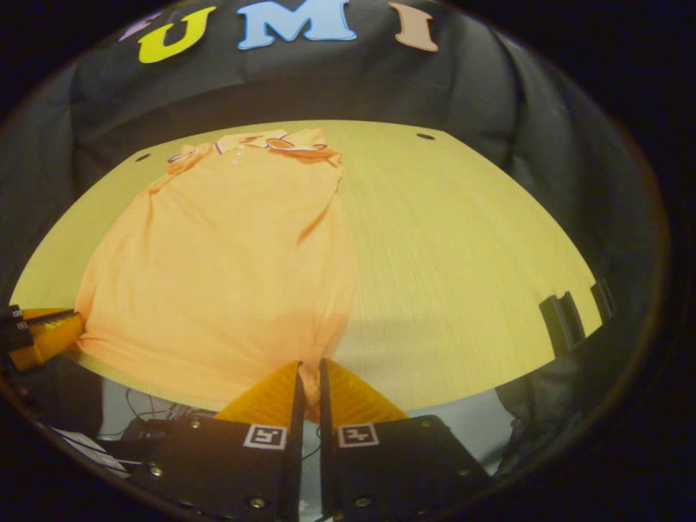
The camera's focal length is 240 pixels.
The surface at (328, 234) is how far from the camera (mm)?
221mm

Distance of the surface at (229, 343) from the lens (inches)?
5.5in

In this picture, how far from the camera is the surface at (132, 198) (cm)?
25.8cm

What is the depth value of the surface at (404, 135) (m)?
0.518m

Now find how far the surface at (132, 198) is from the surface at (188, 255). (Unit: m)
0.261m

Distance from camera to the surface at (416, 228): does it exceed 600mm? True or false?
false

